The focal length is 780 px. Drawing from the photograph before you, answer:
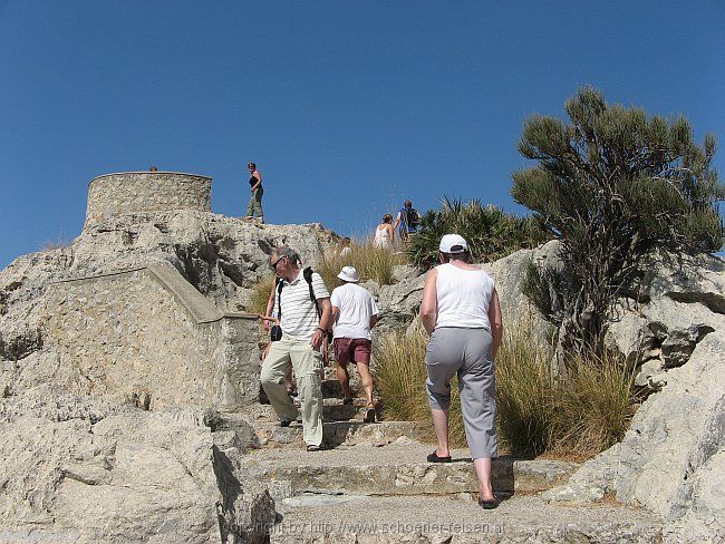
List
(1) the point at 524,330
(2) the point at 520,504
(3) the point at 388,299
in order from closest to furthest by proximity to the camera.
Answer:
(2) the point at 520,504
(1) the point at 524,330
(3) the point at 388,299

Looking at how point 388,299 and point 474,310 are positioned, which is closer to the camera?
point 474,310

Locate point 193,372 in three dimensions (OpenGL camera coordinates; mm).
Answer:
(-2011, -1201, -9242)

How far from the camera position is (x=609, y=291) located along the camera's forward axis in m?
7.42

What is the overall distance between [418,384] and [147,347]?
4174mm

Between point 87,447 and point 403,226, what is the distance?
11569mm

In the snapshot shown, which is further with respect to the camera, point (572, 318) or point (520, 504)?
point (572, 318)

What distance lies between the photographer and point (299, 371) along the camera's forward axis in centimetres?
668

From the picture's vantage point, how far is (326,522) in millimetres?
4441

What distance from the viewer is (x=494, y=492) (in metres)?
5.34

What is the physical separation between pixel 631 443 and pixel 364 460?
195 centimetres

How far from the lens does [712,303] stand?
276 inches

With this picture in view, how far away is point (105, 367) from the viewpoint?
425 inches

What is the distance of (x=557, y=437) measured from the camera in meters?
5.84

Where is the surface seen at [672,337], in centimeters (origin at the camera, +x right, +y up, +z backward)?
(263, -55, -660)

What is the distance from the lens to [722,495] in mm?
3973

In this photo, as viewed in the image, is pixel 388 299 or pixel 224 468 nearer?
pixel 224 468

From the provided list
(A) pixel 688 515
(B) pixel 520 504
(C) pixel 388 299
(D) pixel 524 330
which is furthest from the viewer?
(C) pixel 388 299

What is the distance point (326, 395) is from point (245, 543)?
5398 mm

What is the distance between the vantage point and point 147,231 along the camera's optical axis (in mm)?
14555

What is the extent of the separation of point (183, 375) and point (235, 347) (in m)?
1.41

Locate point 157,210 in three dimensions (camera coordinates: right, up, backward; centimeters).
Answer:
(-427, 129, -1622)

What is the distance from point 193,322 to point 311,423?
3270 millimetres
